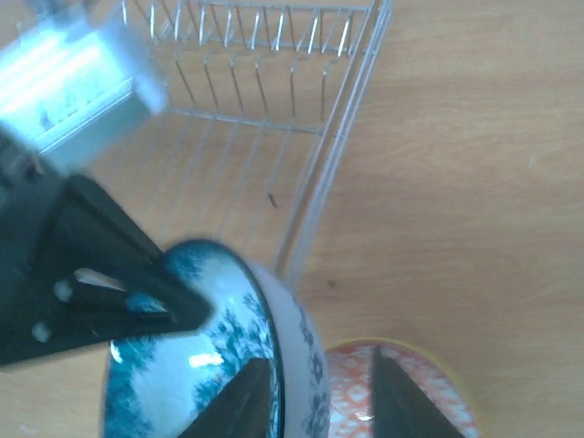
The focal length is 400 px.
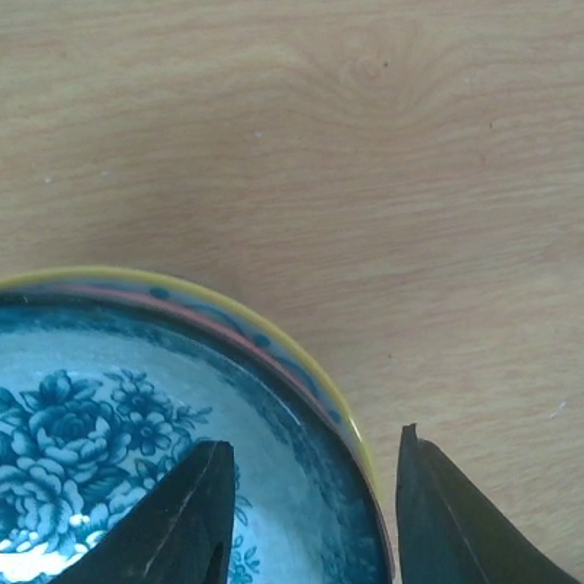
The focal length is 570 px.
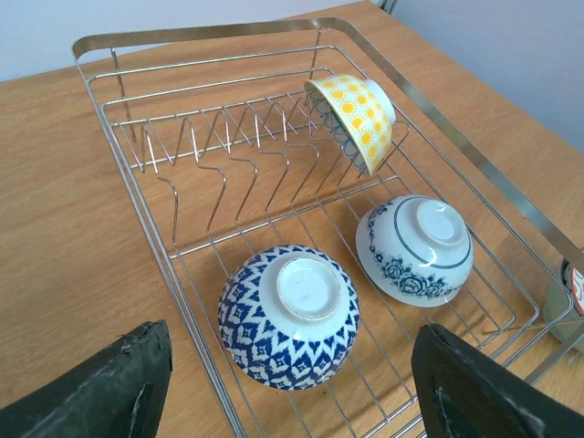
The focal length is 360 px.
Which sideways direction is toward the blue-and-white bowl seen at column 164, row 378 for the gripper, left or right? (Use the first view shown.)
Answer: left
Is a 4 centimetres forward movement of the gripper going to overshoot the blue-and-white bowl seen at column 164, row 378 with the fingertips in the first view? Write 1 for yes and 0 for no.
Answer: 0
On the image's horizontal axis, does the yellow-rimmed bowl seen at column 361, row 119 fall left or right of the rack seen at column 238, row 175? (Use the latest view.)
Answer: right
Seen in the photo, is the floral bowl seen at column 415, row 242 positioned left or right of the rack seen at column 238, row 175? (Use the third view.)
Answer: right
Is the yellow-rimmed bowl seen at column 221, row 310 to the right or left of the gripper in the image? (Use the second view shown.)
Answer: left
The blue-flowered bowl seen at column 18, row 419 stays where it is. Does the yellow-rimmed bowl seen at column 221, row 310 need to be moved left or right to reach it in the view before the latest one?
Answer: left
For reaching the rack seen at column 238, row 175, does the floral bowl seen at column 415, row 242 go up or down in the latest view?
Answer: up
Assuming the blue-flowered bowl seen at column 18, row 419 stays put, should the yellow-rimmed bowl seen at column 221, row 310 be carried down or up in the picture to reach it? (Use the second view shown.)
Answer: down
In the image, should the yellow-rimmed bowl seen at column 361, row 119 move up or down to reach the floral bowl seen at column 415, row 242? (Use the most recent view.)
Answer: down
